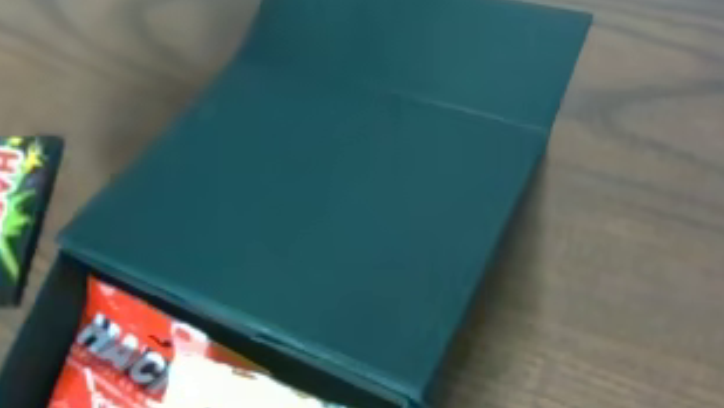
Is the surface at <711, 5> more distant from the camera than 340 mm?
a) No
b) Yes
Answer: b
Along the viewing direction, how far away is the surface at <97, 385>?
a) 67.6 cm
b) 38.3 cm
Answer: b
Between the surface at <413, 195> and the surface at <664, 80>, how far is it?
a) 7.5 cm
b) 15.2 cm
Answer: b
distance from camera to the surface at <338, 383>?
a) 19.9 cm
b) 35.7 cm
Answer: b
